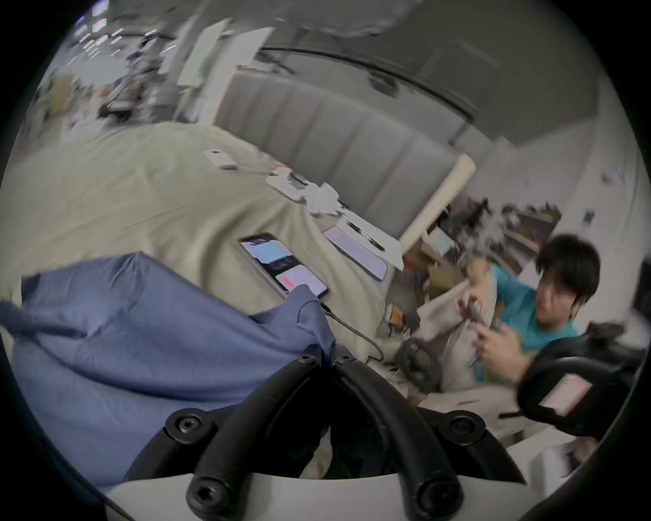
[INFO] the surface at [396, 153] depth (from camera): 0.495 m
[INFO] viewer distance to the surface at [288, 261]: 0.273 m
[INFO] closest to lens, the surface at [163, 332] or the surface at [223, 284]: The surface at [163, 332]
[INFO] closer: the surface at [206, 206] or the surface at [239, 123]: The surface at [206, 206]
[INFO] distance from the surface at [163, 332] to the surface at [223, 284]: 0.089 m
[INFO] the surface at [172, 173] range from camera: 0.309 m
